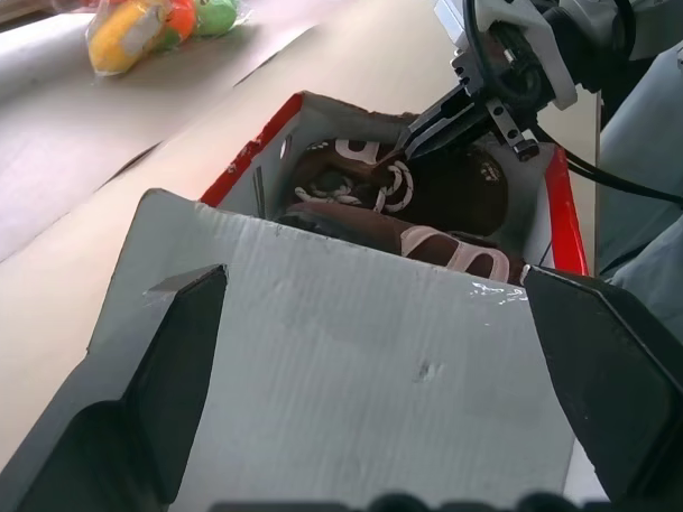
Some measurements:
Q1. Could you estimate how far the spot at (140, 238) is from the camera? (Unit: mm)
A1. Approx. 182 mm

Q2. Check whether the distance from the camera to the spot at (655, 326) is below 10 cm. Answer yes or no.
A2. Yes

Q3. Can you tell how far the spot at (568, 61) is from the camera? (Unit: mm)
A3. Approx. 242 mm

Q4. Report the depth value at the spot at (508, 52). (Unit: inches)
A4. Approx. 8.9 in

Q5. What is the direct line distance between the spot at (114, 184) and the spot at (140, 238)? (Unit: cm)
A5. Approx. 17.9 cm

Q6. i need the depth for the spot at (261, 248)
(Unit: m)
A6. Approx. 0.180 m

